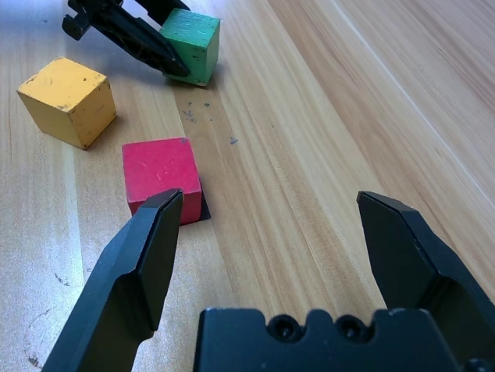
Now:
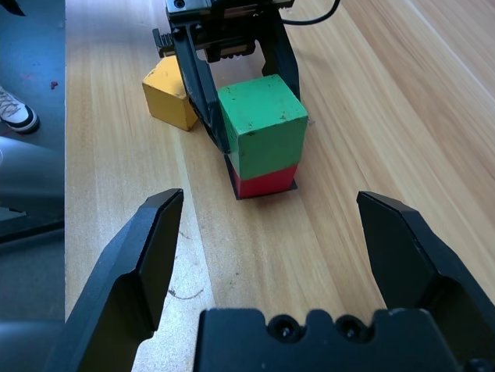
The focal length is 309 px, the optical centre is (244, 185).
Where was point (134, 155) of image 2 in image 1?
[10, 180]
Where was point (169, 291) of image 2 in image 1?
[30, 360]
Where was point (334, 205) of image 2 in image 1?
[252, 238]
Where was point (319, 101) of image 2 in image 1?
[244, 116]
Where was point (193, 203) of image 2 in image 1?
[79, 240]
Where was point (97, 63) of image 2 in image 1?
out of view
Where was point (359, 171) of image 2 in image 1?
[284, 197]
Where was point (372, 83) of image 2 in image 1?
[304, 98]
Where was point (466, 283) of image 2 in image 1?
on the gripper
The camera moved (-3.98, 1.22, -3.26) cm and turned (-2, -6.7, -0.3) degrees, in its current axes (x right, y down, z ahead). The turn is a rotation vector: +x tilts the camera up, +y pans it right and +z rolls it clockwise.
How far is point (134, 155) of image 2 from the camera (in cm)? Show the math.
Match in image 1: (10, 180)
Lens distortion: small
Without the rotation = (10, 180) rotated by (2, 6.7, 0.3) degrees = (62, 169)
Shift in x = 62 - 134 = -72 px
Pixels from centre = 62 - 244 = -182 px
Depth = (focal length · move right - pixels from centre · move ahead) / shift = (309 · (-3.98) - (-182) · (-3.26)) / (-72) = (-1229.82 - 593.32) / (-72) = -1823.14 / (-72) = 25.3 cm
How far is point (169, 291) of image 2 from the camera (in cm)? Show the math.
Match in image 1: (30, 360)
Lens distortion: small
Without the rotation = (30, 360) rotated by (2, 6.7, 0.3) degrees = (82, 334)
Shift in x = 82 - 169 = -87 px
Pixels from centre = 82 - 244 = -162 px
Depth = (focal length · move right - pixels from centre · move ahead) / shift = (309 · (-3.98) - (-162) · (-3.26)) / (-87) = (-1229.82 - 528.12) / (-87) = -1757.94 / (-87) = 20.2 cm
